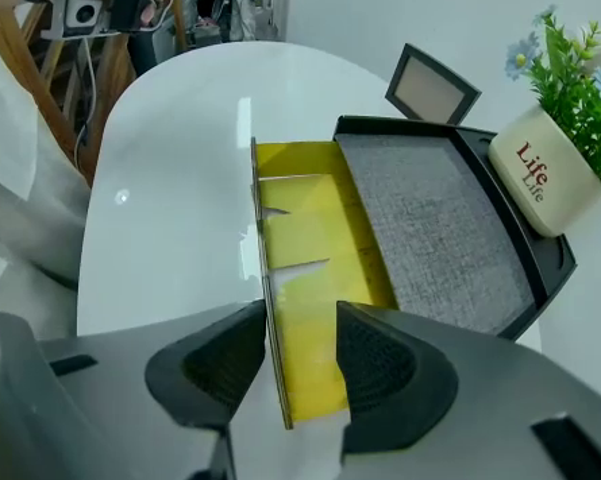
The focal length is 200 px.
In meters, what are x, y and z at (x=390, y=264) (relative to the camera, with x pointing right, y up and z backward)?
(0.057, -0.017, -0.124)

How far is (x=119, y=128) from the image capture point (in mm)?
215

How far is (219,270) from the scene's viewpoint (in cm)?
16.9

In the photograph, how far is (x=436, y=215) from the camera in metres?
0.143

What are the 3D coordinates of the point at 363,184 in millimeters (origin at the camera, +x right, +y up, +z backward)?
(49, 42, -147)

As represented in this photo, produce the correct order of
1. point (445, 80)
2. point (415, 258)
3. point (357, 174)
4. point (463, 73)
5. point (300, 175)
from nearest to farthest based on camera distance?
point (415, 258) < point (357, 174) < point (300, 175) < point (445, 80) < point (463, 73)

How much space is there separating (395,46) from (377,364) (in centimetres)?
66.8

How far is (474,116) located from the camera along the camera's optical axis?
10.00 inches

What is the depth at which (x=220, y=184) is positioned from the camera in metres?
0.201

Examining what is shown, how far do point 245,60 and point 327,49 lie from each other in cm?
75.3

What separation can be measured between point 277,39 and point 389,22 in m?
2.646

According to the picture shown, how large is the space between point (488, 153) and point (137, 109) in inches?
19.22

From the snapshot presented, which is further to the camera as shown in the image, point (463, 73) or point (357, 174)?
point (463, 73)

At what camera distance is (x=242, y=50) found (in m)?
0.342

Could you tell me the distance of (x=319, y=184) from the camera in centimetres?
17.0

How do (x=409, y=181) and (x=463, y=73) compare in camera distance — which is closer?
(x=409, y=181)

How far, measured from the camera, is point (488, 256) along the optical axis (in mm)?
133

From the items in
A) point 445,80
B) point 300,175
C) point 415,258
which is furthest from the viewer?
point 445,80

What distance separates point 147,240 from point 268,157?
0.138 m

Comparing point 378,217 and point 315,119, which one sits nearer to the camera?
point 378,217

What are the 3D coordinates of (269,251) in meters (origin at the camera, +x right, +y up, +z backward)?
(-0.026, -0.010, -0.169)

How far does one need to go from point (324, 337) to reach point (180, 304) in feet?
0.381

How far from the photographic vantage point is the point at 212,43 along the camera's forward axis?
4.718ft
